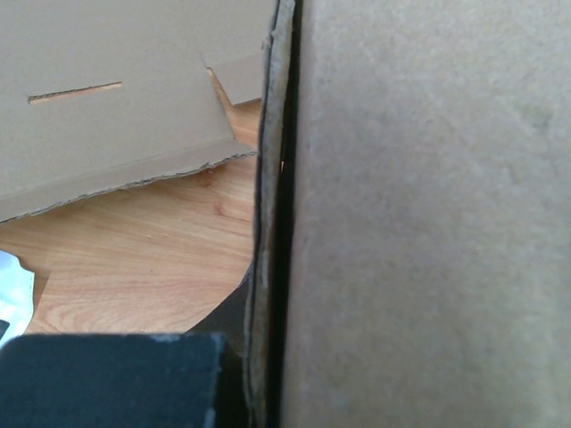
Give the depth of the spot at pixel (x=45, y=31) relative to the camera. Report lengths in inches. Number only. 10.4
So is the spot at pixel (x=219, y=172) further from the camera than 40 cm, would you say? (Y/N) N
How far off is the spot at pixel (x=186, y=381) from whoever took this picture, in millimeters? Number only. 31
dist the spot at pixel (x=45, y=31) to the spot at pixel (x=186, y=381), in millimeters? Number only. 316
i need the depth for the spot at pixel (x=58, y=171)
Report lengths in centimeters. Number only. 23.5
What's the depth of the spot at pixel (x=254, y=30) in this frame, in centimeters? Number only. 29.8
